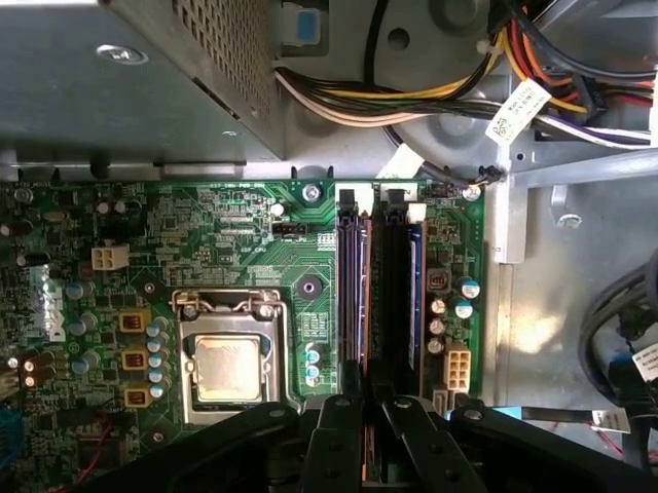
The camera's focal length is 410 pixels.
Q1. What's the z-distance of the surface at (x=391, y=190) from the camera? Answer in millimetres. A rough figure will do.
A1. 172 millimeters or so.

Q2. From where this photo was taken, how far away is the surface at (x=400, y=72)? Answer in millimetres. A rough figure will do.
A2. The camera is 188 millimeters from the surface at (x=400, y=72).

Q3. Estimate how far from the lens the surface at (x=441, y=234) is. Answer in millimetres. A rough figure will do.
A3. 186 millimeters from the camera.

Q4. What's the z-distance of the surface at (x=631, y=259) from the camera? Answer in millimetres. A rough figure will do.
A4. I'd estimate 204 millimeters.

